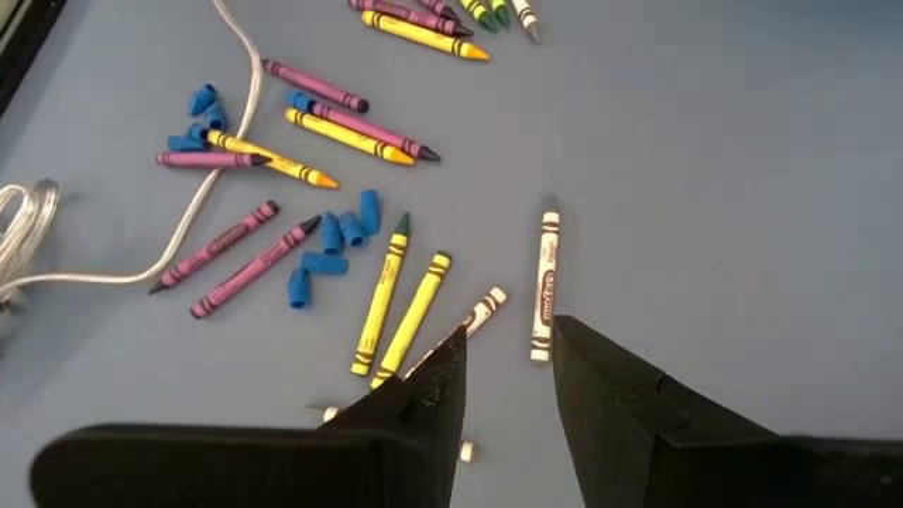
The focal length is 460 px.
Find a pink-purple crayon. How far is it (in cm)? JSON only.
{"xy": [274, 253], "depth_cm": 26.2}
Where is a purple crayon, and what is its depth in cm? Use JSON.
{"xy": [302, 79], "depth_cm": 29.3}
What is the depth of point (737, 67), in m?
0.257
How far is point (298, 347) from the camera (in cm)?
25.1
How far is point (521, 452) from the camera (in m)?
0.219
